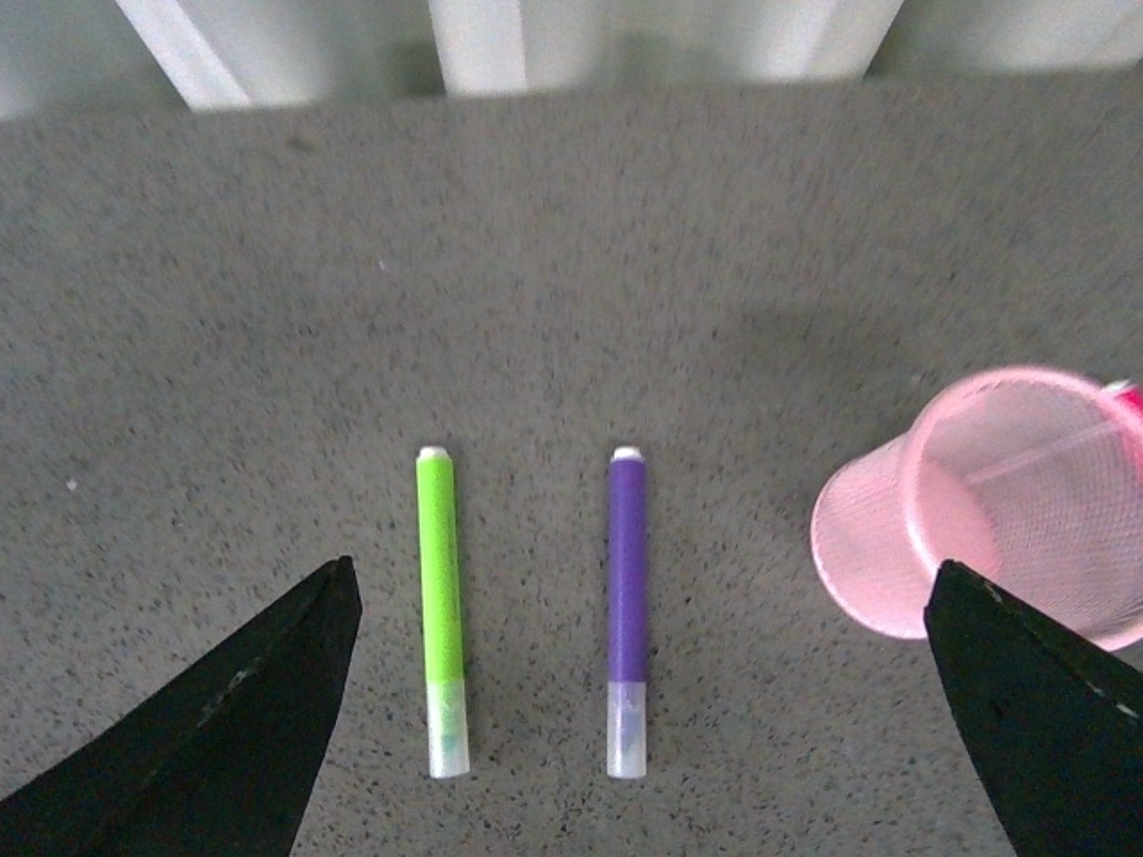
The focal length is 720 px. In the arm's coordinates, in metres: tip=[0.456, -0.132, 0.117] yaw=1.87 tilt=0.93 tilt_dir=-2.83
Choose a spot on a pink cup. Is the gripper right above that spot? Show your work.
Pink cup: pixel (1013, 481)
Going straight down, the gripper lands at: (586, 690)
Gap right in the image ≈ 0.152 m
Gap up in the image ≈ 0.070 m
Image right, in the arm's axes = (cos(yaw), sin(yaw)) = (cos(1.87), sin(1.87)) = (-0.295, 0.956)
Image up, in the arm's axes = (-sin(yaw), cos(yaw)) = (-0.956, -0.295)
Move = gap right × image right + gap up × image up = 0.152 × (-0.295, 0.956) + 0.070 × (-0.956, -0.295) = (-0.112, 0.125) m
New position = tip + move = (0.456, -0.132) + (-0.112, 0.125) = (0.344, -0.007) m
Length of the move = √((-0.112)² + 0.125²) = 0.168 m
Lined up (within 0.02 m)? 0.168 ≥ 0.02, so no
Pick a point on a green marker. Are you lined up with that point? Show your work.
Green marker: pixel (434, 465)
Going straight down, the gripper lands at: (586, 690)
Gap right in the image ≈ -0.065 m
Gap up in the image ≈ 0.086 m
Image right, in the arm's axes = (cos(yaw), sin(yaw)) = (cos(1.87), sin(1.87)) = (-0.295, 0.956)
Image up, in the arm's axes = (-sin(yaw), cos(yaw)) = (-0.956, -0.295)
Move = gap right × image right + gap up × image up = -0.065 × (-0.295, 0.956) + 0.086 × (-0.956, -0.295) = (-0.063, -0.088) m
New position = tip + move = (0.456, -0.132) + (-0.063, -0.088) = (0.393, -0.220) m
Length of the move = √((-0.063)² + (-0.088)²) = 0.108 m
Lined up (within 0.02 m)? 0.108 ≥ 0.02, so no
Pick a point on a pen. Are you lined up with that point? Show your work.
Pen: pixel (629, 472)
Going straight down, the gripper lands at: (586, 690)
Gap right in the image ≈ 0.017 m
Gap up in the image ≈ 0.087 m
Image right, in the arm's axes = (cos(yaw), sin(yaw)) = (cos(1.87), sin(1.87)) = (-0.295, 0.956)
Image up, in the arm's axes = (-sin(yaw), cos(yaw)) = (-0.956, -0.295)
Move = gap right × image right + gap up × image up = 0.017 × (-0.295, 0.956) + 0.087 × (-0.956, -0.295) = (-0.088, -0.009) m
New position = tip + move = (0.456, -0.132) + (-0.088, -0.009) = (0.368, -0.141) m
Length of the move = √((-0.088)² + (-0.009)²) = 0.088 m
Lined up (within 0.02 m)? 0.088 ≥ 0.02, so no
